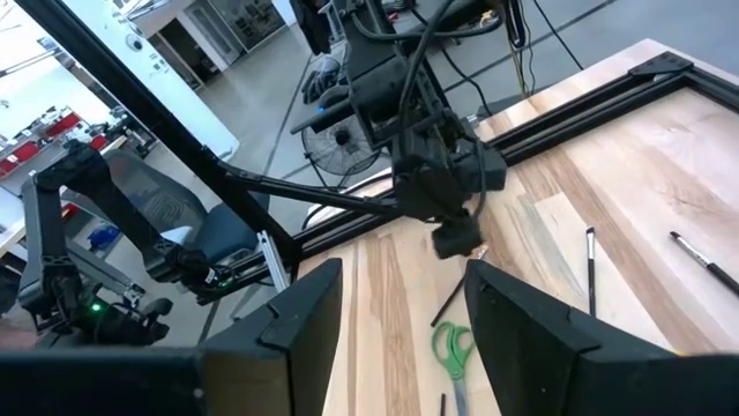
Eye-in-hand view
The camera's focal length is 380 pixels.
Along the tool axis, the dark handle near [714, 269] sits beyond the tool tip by 0.232 m.
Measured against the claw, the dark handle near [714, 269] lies right.
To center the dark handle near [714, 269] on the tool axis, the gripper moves 0.334 m right and 0.132 m down.
